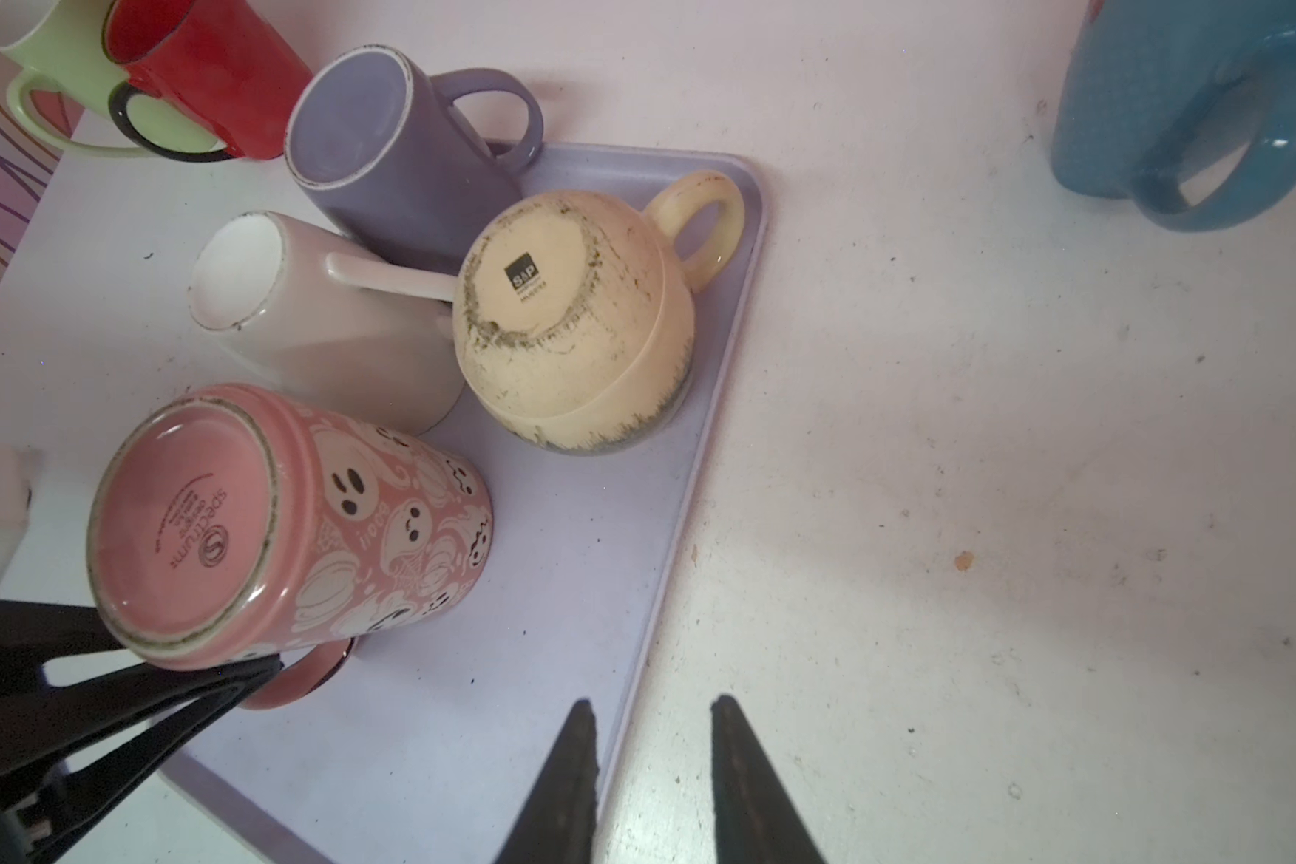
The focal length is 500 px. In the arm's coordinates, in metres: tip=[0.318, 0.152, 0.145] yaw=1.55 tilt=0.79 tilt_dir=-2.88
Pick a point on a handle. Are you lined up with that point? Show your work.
Handle: at (700, 189)
Where the gripper would land, going straight down: (723, 650)
Gap right in the picture ~ 0.009 m, ignoring height (the point only appears left of the landing spot because of the viewpoint)
Gap up in the picture ~ 0.167 m
Picture right, in the arm's axes = (cos(yaw), sin(yaw)) = (cos(1.55), sin(1.55)) = (0.021, 1.000)
Picture up, in the arm's axes = (-sin(yaw), cos(yaw)) = (-1.000, 0.021)
Move = gap right * picture right + gap up * picture up = 0.009 * (0.021, 1.000) + 0.167 * (-1.000, 0.021) = (-0.167, 0.013) m
Goal = tip + move = (0.318, 0.152) + (-0.167, 0.013) = (0.151, 0.165) m
Length of the move = sqrt((-0.167)**2 + 0.013**2) = 0.168 m
Lined up (within 0.02 m)? 0.168 >= 0.02, so no
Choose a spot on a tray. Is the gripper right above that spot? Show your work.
Tray: at (370, 783)
Where the gripper would land, going straight down: (723, 650)
Gap right in the picture ~ -0.177 m
Gap up in the picture ~ -0.061 m
Picture right, in the arm's axes = (cos(yaw), sin(yaw)) = (cos(1.55), sin(1.55)) = (0.021, 1.000)
Picture up, in the arm's axes = (-sin(yaw), cos(yaw)) = (-1.000, 0.021)
Move = gap right * picture right + gap up * picture up = -0.177 * (0.021, 1.000) + (-0.061) * (-1.000, 0.021) = (0.057, -0.178) m
Goal = tip + move = (0.318, 0.152) + (0.057, -0.178) = (0.375, -0.026) m
Length of the move = sqrt(0.057**2 + (-0.178)**2) = 0.187 m
Lined up (within 0.02 m)? 0.187 >= 0.02, so no
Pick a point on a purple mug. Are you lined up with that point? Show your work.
Purple mug: at (389, 158)
Where the gripper would land, going straight down: (723, 650)
Gap right in the picture ~ -0.122 m
Gap up in the picture ~ 0.195 m
Picture right, in the arm's axes = (cos(yaw), sin(yaw)) = (cos(1.55), sin(1.55)) = (0.021, 1.000)
Picture up, in the arm's axes = (-sin(yaw), cos(yaw)) = (-1.000, 0.021)
Move = gap right * picture right + gap up * picture up = -0.122 * (0.021, 1.000) + 0.195 * (-1.000, 0.021) = (-0.198, -0.118) m
Goal = tip + move = (0.318, 0.152) + (-0.198, -0.118) = (0.120, 0.034) m
Length of the move = sqrt((-0.198)**2 + (-0.118)**2) = 0.230 m
Lined up (within 0.02 m)? 0.230 >= 0.02, so no
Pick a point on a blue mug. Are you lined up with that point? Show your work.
Blue mug: at (1193, 78)
Where the gripper would land, going straight down: (723, 650)
Gap right in the picture ~ 0.162 m
Gap up in the picture ~ 0.164 m
Picture right, in the arm's axes = (cos(yaw), sin(yaw)) = (cos(1.55), sin(1.55)) = (0.021, 1.000)
Picture up, in the arm's axes = (-sin(yaw), cos(yaw)) = (-1.000, 0.021)
Move = gap right * picture right + gap up * picture up = 0.162 * (0.021, 1.000) + 0.164 * (-1.000, 0.021) = (-0.161, 0.165) m
Goal = tip + move = (0.318, 0.152) + (-0.161, 0.165) = (0.157, 0.317) m
Length of the move = sqrt((-0.161)**2 + 0.165**2) = 0.231 m
Lined up (within 0.02 m)? 0.231 >= 0.02, so no
